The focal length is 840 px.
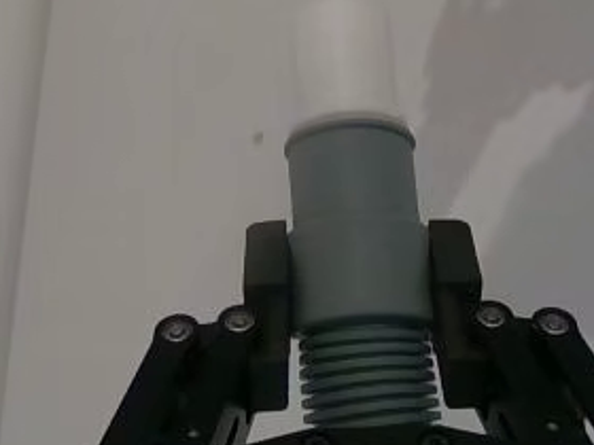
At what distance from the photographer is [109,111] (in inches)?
16.41

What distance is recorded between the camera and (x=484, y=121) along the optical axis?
0.303 m

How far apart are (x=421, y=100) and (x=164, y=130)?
0.430 ft

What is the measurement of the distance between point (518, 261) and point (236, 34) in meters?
0.180

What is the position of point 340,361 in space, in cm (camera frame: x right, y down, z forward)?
(0.8, 2.4, 15.1)

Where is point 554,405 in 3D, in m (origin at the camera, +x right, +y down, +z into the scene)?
(0.042, 0.030, 0.137)

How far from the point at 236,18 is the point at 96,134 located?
0.300 ft

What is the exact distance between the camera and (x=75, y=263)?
391 millimetres

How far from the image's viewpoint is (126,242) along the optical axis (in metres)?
0.379

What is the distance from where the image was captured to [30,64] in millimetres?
465

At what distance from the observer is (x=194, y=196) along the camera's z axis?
1.205 feet

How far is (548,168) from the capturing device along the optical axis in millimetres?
284

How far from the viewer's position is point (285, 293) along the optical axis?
6.08 inches

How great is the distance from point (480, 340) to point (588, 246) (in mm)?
137

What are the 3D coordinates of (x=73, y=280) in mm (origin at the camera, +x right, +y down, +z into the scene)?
(-102, 26, 388)

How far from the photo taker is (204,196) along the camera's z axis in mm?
364
